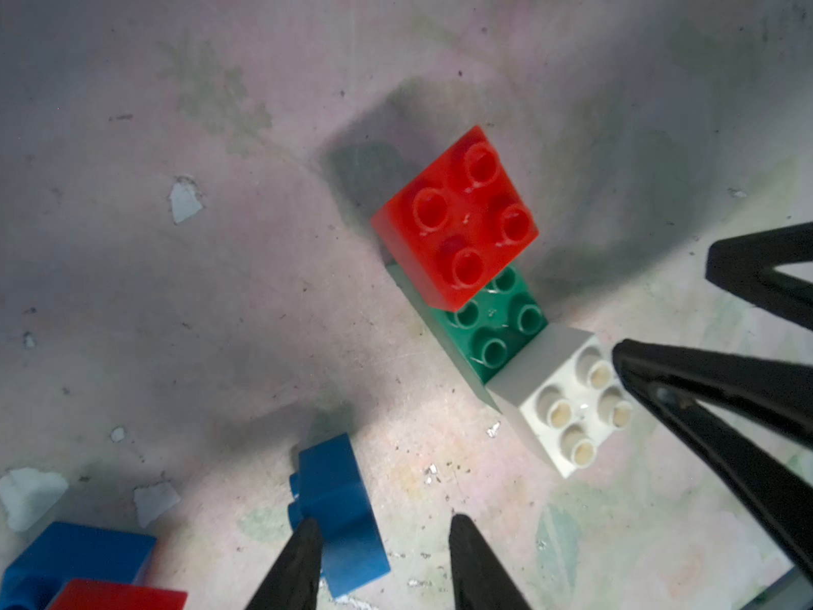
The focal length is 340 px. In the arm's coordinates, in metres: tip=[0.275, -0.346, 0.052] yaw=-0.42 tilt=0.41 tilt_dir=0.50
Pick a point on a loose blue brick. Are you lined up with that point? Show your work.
Loose blue brick: pixel (337, 512)
Spot straight below the gripper: (379, 505)
Gap right in the image: about -0.012 m
Gap up in the image: about 0.000 m
Image right, in the arm's axes = (cos(yaw), sin(yaw)) = (cos(-0.42), sin(-0.42)) = (0.913, -0.408)
Image up, in the arm's axes = (-sin(yaw), cos(yaw)) = (0.408, 0.913)
Move = gap right * image right + gap up * image up = -0.012 * (0.913, -0.408) + 0.000 * (0.408, 0.913) = (-0.011, 0.005) m
Goal = tip + move = (0.275, -0.346) + (-0.011, 0.005) = (0.264, -0.341) m
Distance to move = sqrt((-0.011)^2 + 0.005^2) = 0.012 m
Lined up (within 0.02 m)? 0.012 < 0.02, so yes
